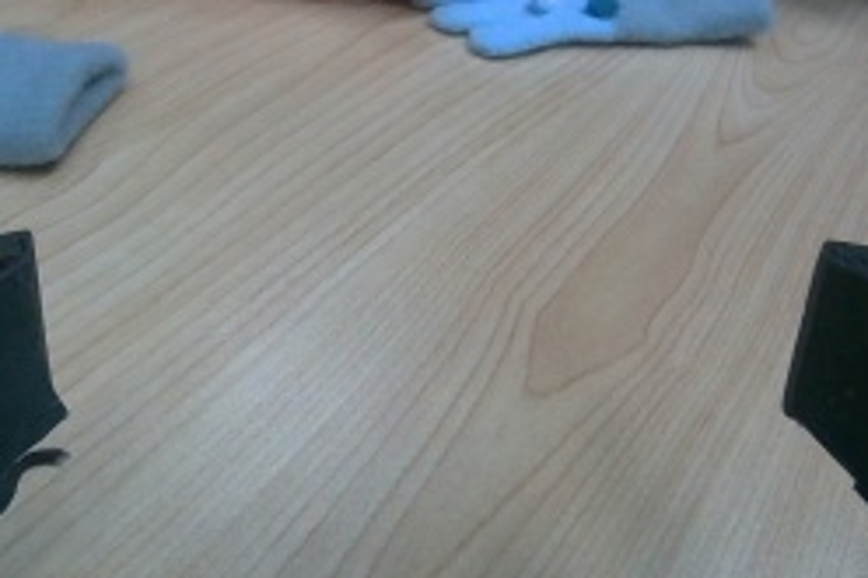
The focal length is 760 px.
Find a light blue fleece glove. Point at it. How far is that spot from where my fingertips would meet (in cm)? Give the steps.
Where the fingertips would meet: at (411, 289), depth ≈ 11.4 cm
Light blue fleece glove: at (530, 1), depth ≈ 29.0 cm
Forward = object depth - fingertip depth = 29.0 - 11.4 = 17.6 cm
Right of the fingertips ≈ 6.1 cm
Down from the fingertips ≈ -9.8 cm
Straight-line distance = √(forward² + right² + down²) = √(17.6² + 6.1² + (-9.8)²) = 21.0 cm
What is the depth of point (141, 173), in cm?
20.9
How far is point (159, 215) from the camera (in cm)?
19.6
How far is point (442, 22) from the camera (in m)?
0.284
